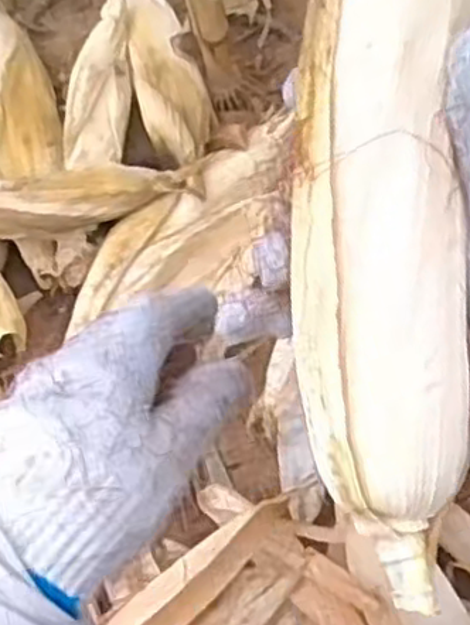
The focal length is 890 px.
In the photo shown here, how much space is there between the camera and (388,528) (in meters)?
0.315

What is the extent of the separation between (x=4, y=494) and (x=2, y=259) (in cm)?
61.6

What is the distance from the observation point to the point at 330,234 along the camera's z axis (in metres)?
0.304

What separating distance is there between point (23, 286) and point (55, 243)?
0.211 feet

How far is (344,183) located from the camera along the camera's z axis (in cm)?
30.1

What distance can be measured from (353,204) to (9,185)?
2.024ft

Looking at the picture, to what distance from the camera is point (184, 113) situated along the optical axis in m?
0.874

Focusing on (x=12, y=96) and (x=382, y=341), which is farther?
(x=12, y=96)

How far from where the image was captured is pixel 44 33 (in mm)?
1007

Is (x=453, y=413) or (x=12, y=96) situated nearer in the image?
(x=453, y=413)

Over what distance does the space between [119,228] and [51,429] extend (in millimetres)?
553

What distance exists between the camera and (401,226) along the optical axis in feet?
0.976

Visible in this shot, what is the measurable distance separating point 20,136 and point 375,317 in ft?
2.247

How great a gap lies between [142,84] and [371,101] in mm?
650

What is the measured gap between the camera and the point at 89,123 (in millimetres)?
906

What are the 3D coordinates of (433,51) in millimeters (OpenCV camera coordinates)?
(65, -85, 295)

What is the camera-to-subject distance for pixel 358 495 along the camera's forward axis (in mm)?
307

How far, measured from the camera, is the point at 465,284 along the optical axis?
12.31 inches

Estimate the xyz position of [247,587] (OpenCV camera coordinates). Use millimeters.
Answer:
(11, 240, 757)

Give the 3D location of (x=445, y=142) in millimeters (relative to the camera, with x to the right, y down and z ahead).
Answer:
(71, -57, 301)
